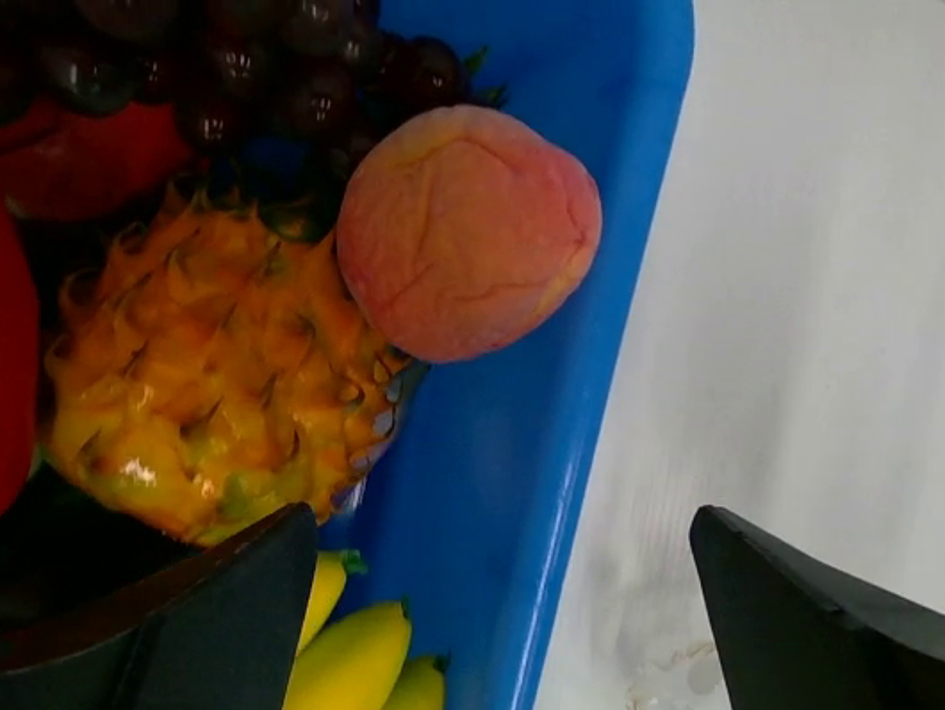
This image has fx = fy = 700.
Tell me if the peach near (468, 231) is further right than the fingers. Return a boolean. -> false
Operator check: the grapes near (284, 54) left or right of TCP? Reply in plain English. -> The grapes near (284, 54) is positioned to the gripper's left.
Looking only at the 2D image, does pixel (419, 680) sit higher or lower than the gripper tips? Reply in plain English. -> In the 2D image, pixel (419, 680) appears lower than the gripper tips.
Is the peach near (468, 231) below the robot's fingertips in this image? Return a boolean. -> False.
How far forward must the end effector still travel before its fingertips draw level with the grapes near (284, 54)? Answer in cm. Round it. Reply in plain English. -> The along-axis distance from the fingertips to the grapes near (284, 54) works out to 9 cm.
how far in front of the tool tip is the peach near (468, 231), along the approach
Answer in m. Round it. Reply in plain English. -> Counting only the direction the gripper points, the peach near (468, 231) is ahead of the jaw tips by 0.06 m.
